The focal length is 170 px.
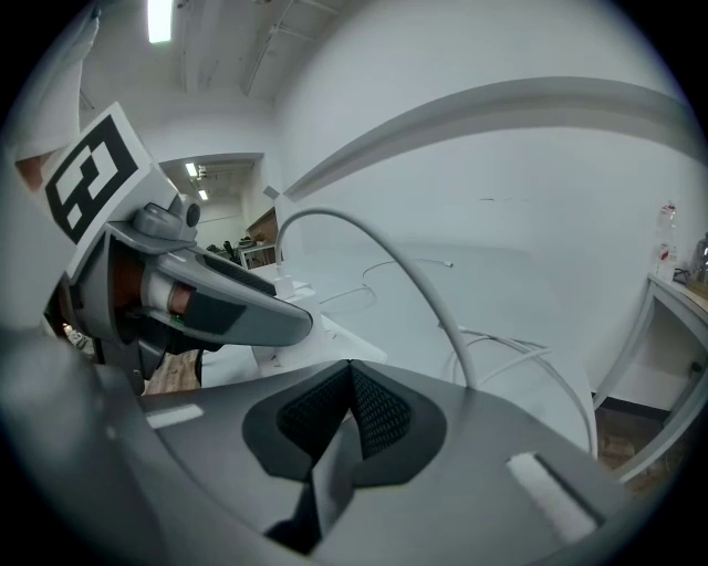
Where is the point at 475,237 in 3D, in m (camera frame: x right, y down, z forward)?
(0.636, -0.223, 0.750)

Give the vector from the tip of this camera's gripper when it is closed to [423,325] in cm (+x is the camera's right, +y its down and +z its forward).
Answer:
(9.7, 0.7, 9.7)

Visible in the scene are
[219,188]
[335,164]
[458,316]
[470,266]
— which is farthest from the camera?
[219,188]

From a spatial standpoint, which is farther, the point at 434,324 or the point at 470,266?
the point at 470,266

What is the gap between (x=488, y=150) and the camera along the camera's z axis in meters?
0.555

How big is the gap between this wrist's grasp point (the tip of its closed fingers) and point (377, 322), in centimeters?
12.8

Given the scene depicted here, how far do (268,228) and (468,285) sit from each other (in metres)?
4.573

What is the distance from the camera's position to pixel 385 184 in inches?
43.03

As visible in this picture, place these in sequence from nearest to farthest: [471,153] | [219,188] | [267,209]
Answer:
[471,153] < [267,209] < [219,188]

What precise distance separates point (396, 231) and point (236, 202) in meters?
6.318

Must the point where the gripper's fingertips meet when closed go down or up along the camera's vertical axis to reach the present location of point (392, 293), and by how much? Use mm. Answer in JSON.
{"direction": "up", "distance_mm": 26}

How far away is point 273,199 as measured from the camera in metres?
2.502

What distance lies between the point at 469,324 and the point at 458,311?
3.7cm

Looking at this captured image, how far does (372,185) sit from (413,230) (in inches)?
19.70

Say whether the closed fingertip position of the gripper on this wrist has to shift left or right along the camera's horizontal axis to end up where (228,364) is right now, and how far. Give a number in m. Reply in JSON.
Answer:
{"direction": "left", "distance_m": 0.147}

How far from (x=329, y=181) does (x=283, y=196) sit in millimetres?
1111

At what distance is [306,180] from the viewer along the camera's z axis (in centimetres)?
181.6

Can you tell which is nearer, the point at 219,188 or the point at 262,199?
the point at 262,199

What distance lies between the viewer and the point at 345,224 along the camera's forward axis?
62.07 inches

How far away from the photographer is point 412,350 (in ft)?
0.539

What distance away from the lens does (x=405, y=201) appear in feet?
3.335

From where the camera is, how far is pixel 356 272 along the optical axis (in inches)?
19.35

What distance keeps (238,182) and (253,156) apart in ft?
13.038

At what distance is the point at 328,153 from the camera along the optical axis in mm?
1224

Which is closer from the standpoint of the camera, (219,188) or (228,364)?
(228,364)

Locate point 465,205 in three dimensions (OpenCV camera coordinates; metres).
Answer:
(0.587, -0.394, 0.743)

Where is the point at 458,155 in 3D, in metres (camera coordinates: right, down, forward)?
(0.552, -0.658, 0.674)
